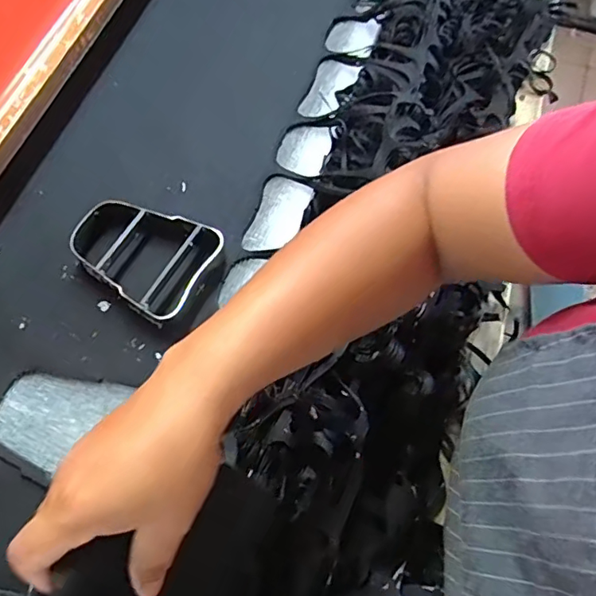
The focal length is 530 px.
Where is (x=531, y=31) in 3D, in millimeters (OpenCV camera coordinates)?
(277, -315, 633)

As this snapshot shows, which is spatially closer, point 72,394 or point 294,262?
point 294,262

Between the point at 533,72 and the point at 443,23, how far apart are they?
0.388 feet

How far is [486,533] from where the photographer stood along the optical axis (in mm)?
276

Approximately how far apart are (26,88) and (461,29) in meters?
0.50

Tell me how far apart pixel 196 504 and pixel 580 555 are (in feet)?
0.58

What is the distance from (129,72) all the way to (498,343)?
1.674 ft

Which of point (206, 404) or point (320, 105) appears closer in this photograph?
point (206, 404)

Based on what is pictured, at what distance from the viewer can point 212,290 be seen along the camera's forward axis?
51.4cm

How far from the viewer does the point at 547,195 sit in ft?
0.86

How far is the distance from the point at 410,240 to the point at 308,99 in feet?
1.13

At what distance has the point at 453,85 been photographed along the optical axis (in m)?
0.62

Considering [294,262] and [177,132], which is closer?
[294,262]

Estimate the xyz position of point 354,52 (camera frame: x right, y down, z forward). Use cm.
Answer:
(6.7, -29.3, 63.7)

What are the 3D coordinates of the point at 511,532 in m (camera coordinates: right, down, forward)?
(0.106, 0.117, 0.262)

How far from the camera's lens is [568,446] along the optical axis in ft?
0.76

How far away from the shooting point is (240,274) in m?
0.53

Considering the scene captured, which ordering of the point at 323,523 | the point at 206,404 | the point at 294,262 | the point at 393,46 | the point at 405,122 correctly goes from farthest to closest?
the point at 393,46 → the point at 405,122 → the point at 323,523 → the point at 294,262 → the point at 206,404

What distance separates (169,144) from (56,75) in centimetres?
12.9

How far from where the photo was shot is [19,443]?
45.3 cm

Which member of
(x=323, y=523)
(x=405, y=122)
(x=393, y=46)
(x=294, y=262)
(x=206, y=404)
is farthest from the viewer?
(x=393, y=46)

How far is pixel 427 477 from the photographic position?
1.389 ft

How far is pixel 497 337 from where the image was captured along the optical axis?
481 mm
